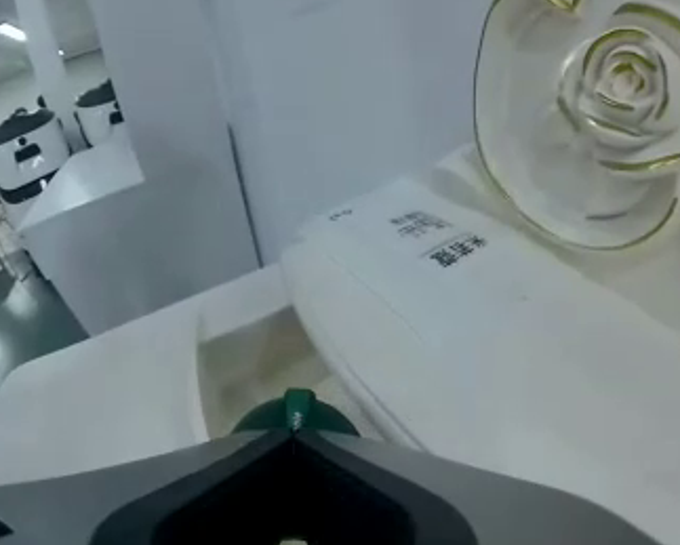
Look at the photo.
(1) Next: the surface at (510, 228) or the surface at (335, 163), which is closer to the camera?
(A) the surface at (510, 228) (B) the surface at (335, 163)
Solution: A
(2) depth from camera for the surface at (337, 259)
(A) 0.745 m (B) 0.365 m (C) 1.522 m (D) 0.179 m
Solution: D
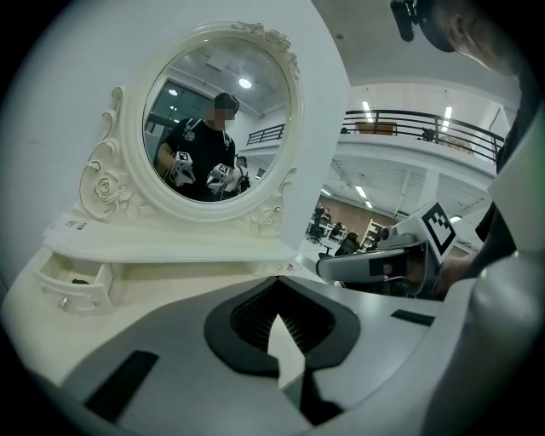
(3) Next: the surface at (347, 209) or the surface at (308, 149), which is closer to the camera?
(A) the surface at (347, 209) (B) the surface at (308, 149)
Solution: B
(4) depth from camera for the surface at (232, 253)
(A) 0.351 m (B) 0.175 m
Solution: A
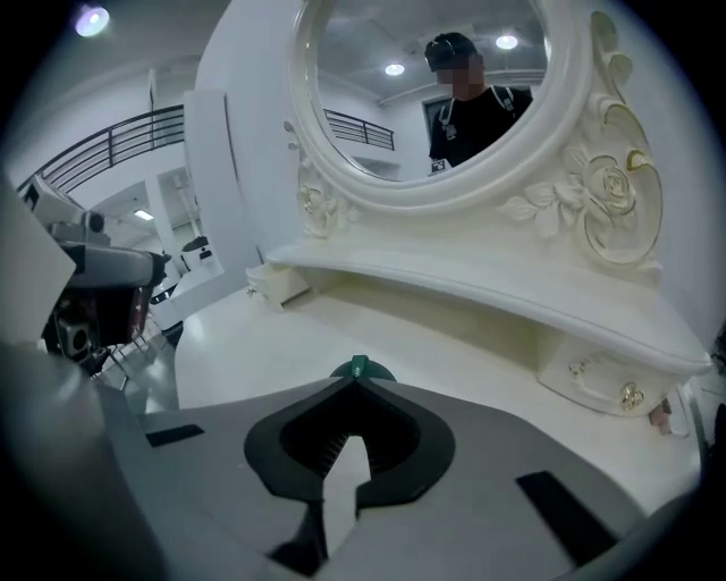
(5) Next: the surface at (281, 217) or the surface at (498, 355), which is closer to the camera?
(A) the surface at (498, 355) (B) the surface at (281, 217)
Solution: A
(6) depth from camera for the surface at (453, 375)
(A) 0.161 m (B) 0.078 m
Solution: A
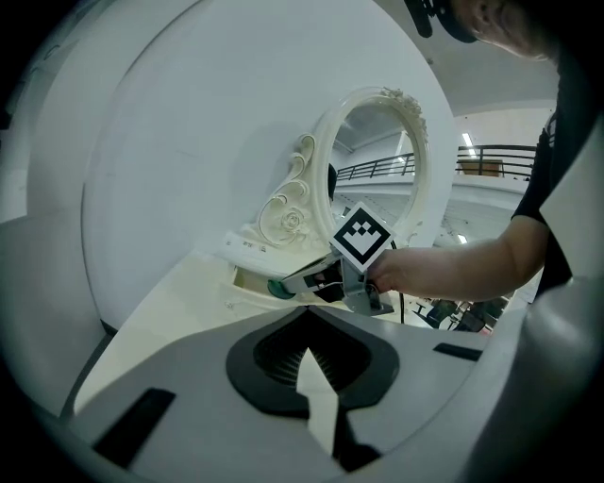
(7) Next: the surface at (200, 226) or the surface at (397, 271), which is closer to the camera?
(A) the surface at (397, 271) (B) the surface at (200, 226)
Solution: A
(8) depth from camera for the surface at (334, 136)
(A) 0.166 m (B) 0.530 m (C) 0.359 m (D) 0.244 m
Solution: C
